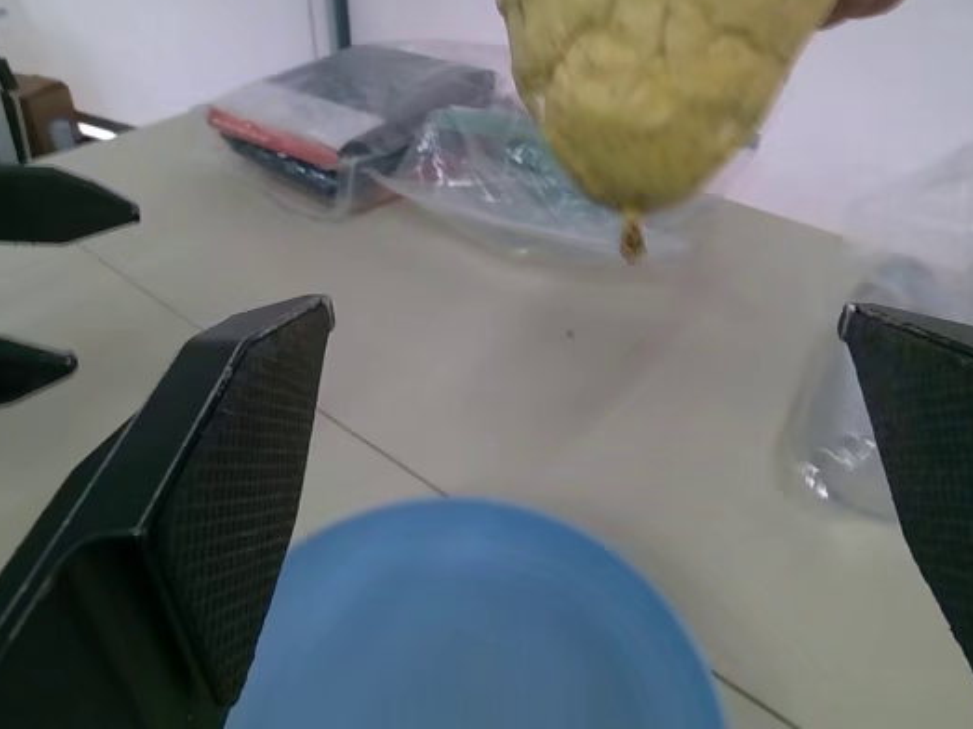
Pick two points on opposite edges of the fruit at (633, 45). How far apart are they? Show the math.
Real size ≈ 5.2 cm
Endpoints: (510, 45), (804, 45)
Apparent size = 804 − 510 = 294 px
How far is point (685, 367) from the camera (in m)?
0.450
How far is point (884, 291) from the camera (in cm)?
42.7
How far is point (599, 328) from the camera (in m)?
0.483
